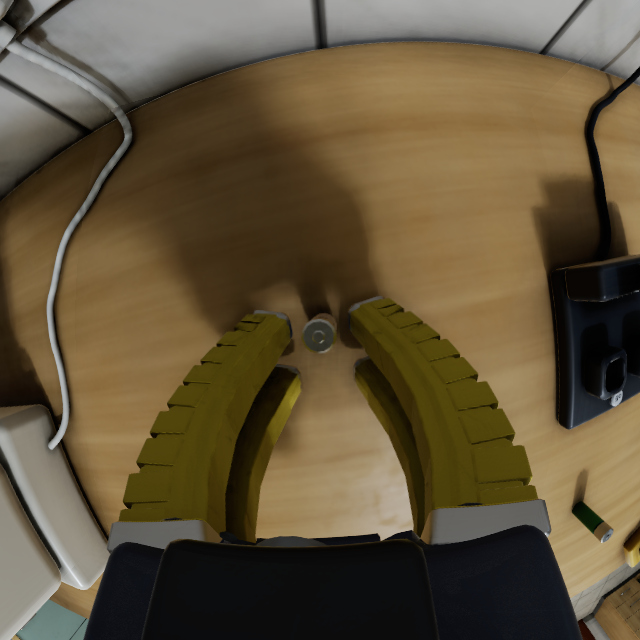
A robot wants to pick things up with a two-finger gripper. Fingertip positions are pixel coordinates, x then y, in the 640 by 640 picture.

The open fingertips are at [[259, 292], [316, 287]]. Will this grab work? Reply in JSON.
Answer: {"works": false, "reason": "slips"}

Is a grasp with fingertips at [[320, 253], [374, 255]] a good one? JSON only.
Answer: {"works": false, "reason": "misses"}

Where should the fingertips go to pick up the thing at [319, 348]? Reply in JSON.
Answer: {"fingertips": [[288, 314], [354, 345]]}

